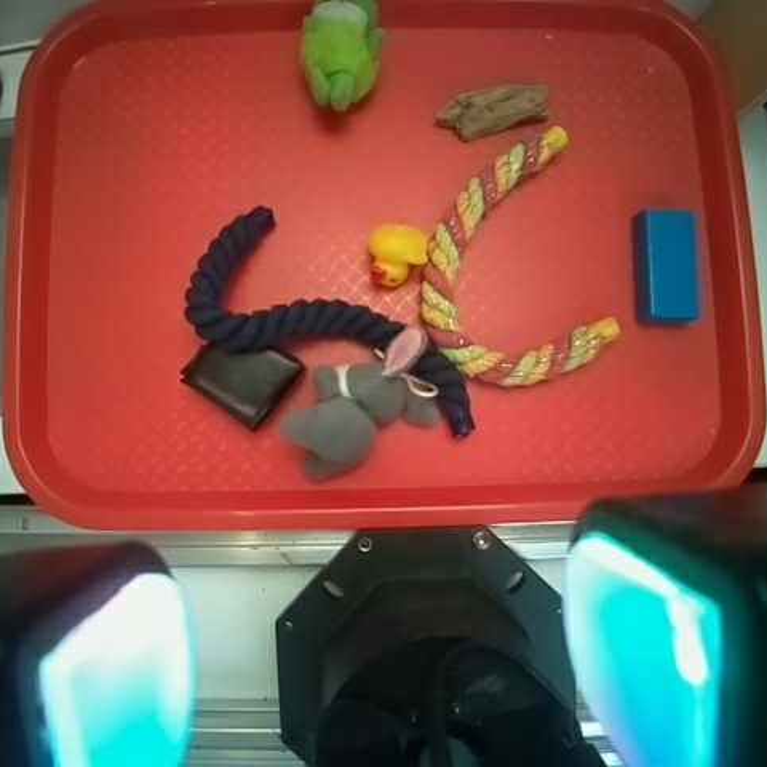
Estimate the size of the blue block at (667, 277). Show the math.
Actual span ≈ 6.5 cm
Opposite edges: (666, 209), (669, 322)
Span in the image = √((669 − 666)² + (322 − 209)²) = 113 px
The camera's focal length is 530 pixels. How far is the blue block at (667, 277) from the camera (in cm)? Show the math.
Distance from the camera = focal length × actual span ÷ span in the image = 530 × 6.5 ÷ 113 = 30.5 cm
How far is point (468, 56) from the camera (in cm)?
30.7
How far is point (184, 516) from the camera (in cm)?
27.4
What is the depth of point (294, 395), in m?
0.291
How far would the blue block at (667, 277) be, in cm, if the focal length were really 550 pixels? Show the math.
Distance from the camera = focal length × actual span ÷ span in the image = 550 × 6.5 ÷ 113 = 31.6 cm
